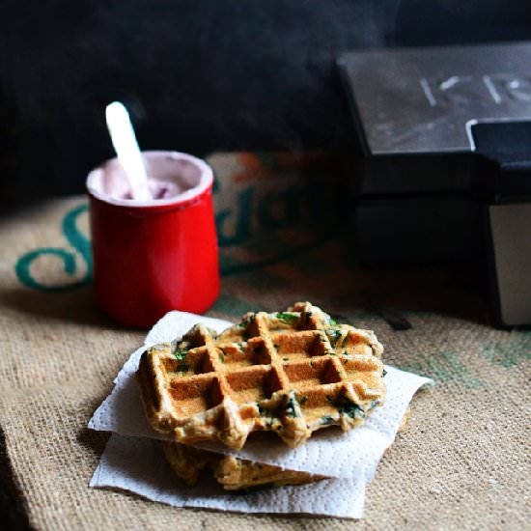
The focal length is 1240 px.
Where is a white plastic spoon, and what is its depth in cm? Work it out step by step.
Pixel: (127, 150)
Edge pixels: (112, 102), (144, 200)
Size in pixels = √((144 - 112)² + (200 - 102)²) = 103 px
Physical size ≈ 5.1 cm
Distance = focal length · physical size / size in pixels = 1240 · 5.1 / 103 = 61.4 cm
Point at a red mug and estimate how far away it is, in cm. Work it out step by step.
Pixel: (154, 240)
Edge pixels: (151, 325), (156, 152)
Size in pixels = √((156 - 151)² + (325 - 152)²) = 173 px
Physical size ≈ 8.9 cm
Distance = focal length · physical size / size in pixels = 1240 · 8.9 / 173 = 63.8 cm
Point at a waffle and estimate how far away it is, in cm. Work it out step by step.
Pixel: (264, 377)
Edge pixels: (142, 391), (381, 366)
Size in pixels = √((381 - 142)² + (391 - 366)²) = 240 px
Physical size ≈ 10.7 cm
Distance = focal length · physical size / size in pixels = 1240 · 10.7 / 240 = 55.3 cm
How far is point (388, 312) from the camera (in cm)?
66.0
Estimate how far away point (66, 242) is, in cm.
72.9
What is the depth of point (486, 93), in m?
0.691
